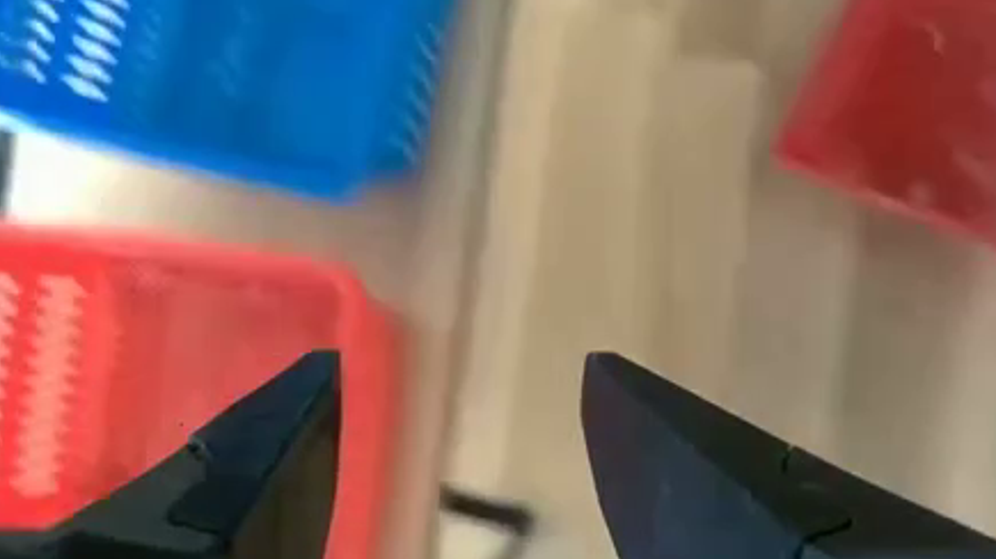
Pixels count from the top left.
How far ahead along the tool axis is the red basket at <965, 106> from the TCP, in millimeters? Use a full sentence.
The remaining forward travel before the fingers are even with the red basket at <965, 106> is 207 millimeters.
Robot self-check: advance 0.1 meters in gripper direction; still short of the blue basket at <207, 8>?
Yep.
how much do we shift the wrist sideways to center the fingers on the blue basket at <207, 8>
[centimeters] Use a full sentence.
To line the gripper up with the blue basket at <207, 8>, it needs to move 9 centimeters left.
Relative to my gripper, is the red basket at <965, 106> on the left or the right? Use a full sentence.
Relative to the end effector, the red basket at <965, 106> falls on the right.
